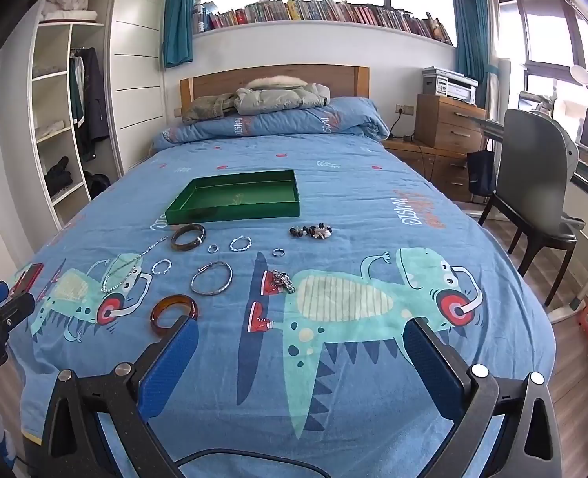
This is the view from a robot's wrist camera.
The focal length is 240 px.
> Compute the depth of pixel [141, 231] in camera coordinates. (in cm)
48.5 cm
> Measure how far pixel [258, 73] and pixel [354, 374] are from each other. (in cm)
203.1 cm
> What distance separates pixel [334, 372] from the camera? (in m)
0.239 m
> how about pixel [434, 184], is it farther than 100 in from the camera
no
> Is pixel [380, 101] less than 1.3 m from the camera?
no
